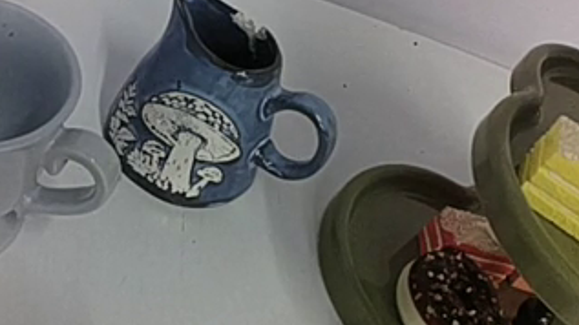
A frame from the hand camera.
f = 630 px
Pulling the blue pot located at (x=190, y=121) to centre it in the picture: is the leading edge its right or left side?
right
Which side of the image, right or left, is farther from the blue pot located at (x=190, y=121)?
right
